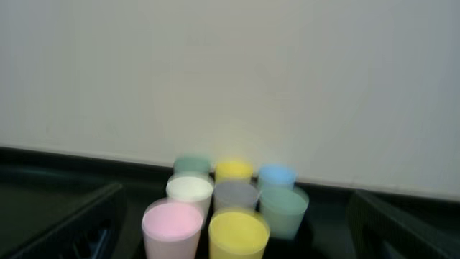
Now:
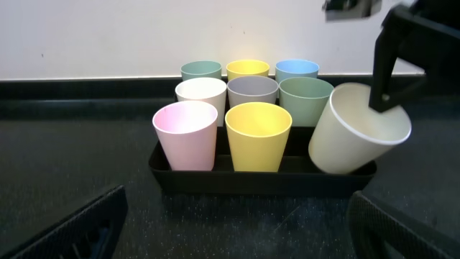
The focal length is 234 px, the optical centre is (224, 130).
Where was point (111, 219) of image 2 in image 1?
on the gripper
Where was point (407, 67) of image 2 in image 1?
[371, 186]
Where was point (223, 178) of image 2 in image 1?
out of view
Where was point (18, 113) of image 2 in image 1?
[2, 180]
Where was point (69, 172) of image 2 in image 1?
out of view
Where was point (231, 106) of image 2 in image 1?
[215, 209]
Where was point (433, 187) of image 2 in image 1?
out of view
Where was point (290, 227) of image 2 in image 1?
out of view
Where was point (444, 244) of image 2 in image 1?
on the gripper
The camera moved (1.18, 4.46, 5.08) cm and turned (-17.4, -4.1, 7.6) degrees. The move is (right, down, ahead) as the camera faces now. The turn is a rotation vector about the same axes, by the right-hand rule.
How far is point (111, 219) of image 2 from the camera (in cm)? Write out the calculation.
Match in image 1: it moves with the camera, so can't triangulate
Depth by eye ~ 8.7 cm
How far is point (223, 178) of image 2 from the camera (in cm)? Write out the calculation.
Match in image 1: out of view, so can't triangulate
Depth by eye ~ 26.2 cm
